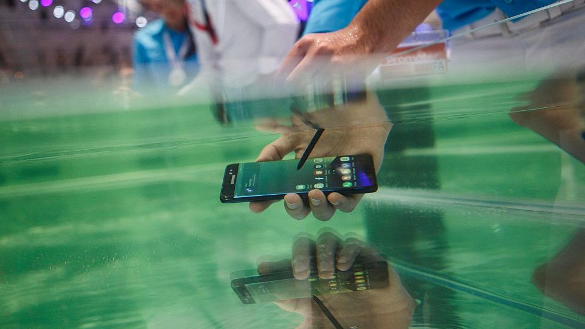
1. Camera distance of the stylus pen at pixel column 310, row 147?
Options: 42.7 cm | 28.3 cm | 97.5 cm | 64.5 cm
64.5 cm
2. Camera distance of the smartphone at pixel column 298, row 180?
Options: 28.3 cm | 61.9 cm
61.9 cm
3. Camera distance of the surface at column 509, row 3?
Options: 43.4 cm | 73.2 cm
73.2 cm
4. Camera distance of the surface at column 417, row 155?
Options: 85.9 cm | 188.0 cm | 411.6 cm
85.9 cm
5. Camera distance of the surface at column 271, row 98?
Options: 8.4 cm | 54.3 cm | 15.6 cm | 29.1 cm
54.3 cm
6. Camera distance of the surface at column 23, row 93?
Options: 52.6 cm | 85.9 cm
52.6 cm
